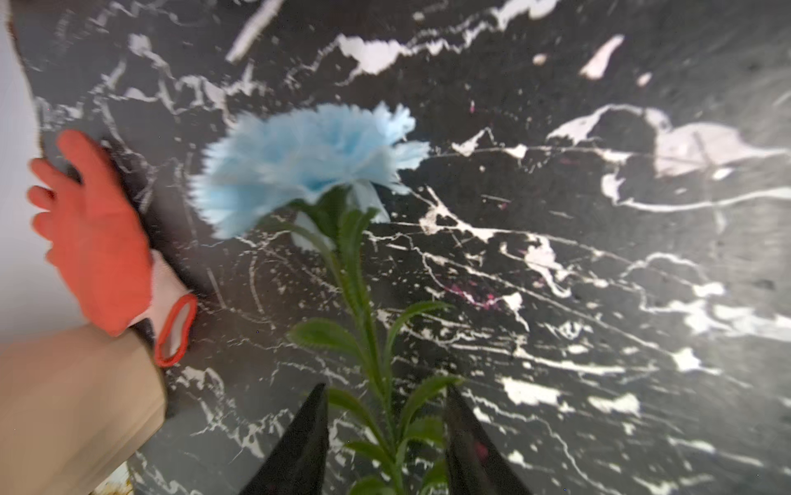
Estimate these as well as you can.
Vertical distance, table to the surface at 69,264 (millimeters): 23
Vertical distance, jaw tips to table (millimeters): 34
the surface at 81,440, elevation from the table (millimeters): 54
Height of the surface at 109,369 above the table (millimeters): 28
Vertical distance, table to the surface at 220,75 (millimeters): 0
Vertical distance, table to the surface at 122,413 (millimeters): 32
